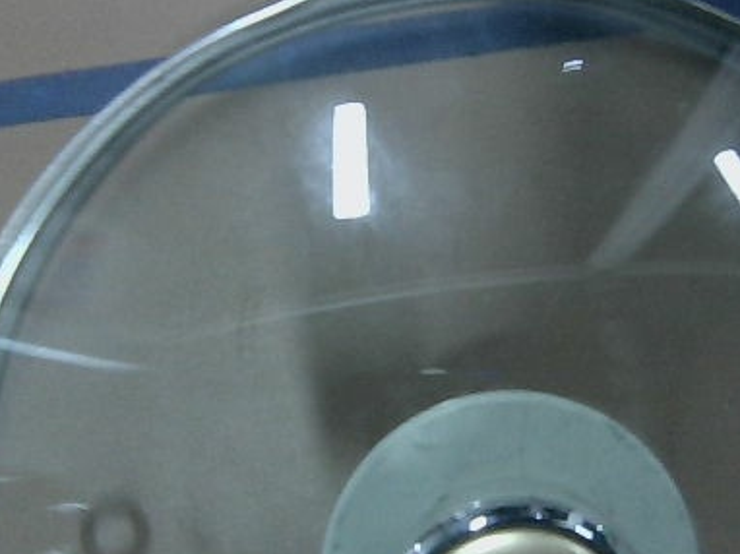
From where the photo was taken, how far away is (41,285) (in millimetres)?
206

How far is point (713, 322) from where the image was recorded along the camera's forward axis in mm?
193

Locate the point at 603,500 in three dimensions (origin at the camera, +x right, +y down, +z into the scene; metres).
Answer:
(0.041, 0.039, 0.154)

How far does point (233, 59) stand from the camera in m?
0.199

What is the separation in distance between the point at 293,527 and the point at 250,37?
109 mm

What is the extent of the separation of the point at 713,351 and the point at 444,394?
0.200 ft

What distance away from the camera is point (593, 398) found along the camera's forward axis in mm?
196

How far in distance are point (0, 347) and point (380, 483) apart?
98 mm

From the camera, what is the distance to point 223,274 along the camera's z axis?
202mm

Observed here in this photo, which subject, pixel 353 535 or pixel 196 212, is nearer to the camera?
pixel 353 535

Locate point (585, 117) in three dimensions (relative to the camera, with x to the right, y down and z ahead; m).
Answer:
(0.047, -0.035, 0.193)

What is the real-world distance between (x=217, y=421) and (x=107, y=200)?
54 mm

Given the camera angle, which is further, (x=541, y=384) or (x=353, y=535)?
(x=541, y=384)

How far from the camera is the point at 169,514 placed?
206mm

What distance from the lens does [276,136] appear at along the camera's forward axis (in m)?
0.199

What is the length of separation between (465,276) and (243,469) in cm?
6.6

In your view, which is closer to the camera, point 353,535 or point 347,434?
point 353,535

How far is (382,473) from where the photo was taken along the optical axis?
0.529 feet

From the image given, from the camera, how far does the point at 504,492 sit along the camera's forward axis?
0.152m

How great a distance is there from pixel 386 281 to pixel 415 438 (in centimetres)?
4.8

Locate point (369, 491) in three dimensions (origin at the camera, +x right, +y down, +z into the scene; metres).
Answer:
(0.000, 0.039, 0.162)
